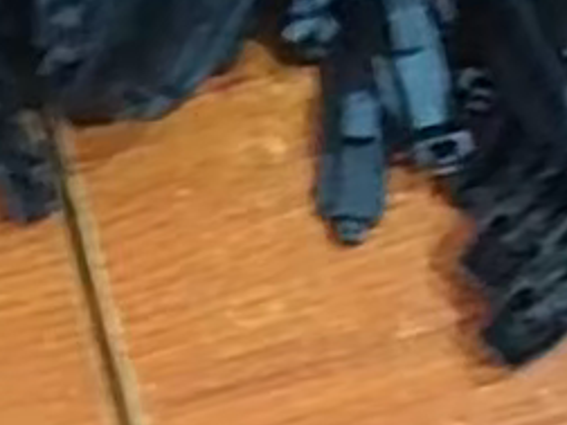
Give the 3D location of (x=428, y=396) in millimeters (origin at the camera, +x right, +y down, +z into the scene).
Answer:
(35, 45, 369)

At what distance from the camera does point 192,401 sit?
14.42 inches

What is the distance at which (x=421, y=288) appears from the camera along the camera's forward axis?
1.243ft

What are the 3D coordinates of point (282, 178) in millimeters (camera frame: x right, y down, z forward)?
(0, -9, 389)

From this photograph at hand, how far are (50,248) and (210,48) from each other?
0.221 ft

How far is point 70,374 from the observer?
0.37m

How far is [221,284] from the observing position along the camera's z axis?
379 mm

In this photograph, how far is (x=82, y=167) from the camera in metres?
0.39

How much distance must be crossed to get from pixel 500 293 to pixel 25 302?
119 mm

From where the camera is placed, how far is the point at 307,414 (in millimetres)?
367

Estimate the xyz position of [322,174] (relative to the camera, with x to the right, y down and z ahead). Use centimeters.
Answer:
(1.0, -1.0, 38.7)

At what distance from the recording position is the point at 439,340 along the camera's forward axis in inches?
14.73

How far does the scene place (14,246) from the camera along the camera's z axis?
382mm

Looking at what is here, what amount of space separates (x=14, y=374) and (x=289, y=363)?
0.07 metres

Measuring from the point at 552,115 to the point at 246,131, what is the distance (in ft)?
0.26

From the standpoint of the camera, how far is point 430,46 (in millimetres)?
391
